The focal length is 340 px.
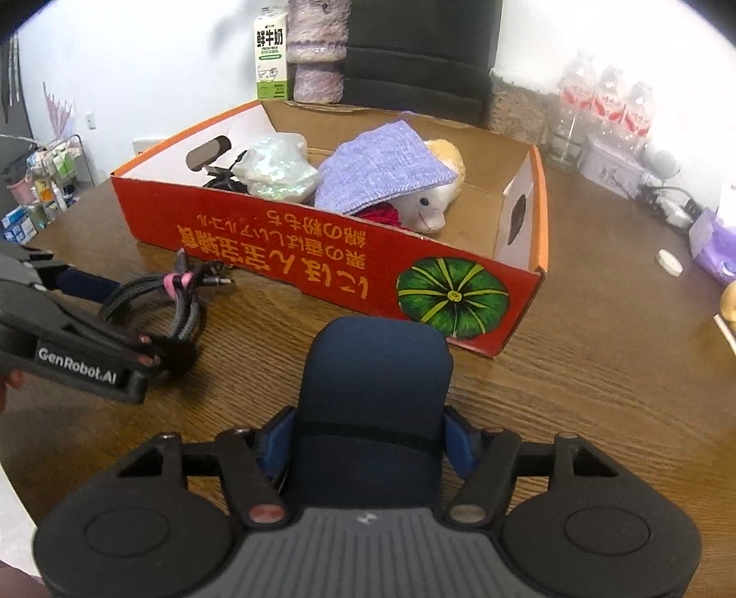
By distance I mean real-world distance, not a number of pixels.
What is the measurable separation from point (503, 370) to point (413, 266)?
0.087m

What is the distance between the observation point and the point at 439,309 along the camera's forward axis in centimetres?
18.5

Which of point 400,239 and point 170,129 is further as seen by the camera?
point 170,129

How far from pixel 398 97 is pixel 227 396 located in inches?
22.26

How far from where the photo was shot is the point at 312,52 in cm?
46.9

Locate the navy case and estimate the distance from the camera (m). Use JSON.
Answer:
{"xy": [375, 390], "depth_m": 0.129}

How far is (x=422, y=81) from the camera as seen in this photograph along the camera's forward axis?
1.514ft

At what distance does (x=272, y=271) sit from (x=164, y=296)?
0.290 ft

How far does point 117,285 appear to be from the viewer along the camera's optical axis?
20.7 centimetres

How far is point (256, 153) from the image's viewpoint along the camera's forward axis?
0.755 ft

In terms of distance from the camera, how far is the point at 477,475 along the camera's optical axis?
0.229ft

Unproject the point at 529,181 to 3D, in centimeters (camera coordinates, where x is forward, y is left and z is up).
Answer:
(24.4, -13.4, 12.7)

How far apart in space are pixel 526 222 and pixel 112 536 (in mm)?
246

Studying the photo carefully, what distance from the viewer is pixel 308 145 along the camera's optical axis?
37.5 centimetres

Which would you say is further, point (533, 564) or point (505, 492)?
point (505, 492)

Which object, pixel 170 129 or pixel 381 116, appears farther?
pixel 170 129

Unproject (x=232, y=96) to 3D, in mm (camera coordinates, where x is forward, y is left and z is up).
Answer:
(716, 373, 643)

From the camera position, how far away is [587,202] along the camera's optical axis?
0.373 metres
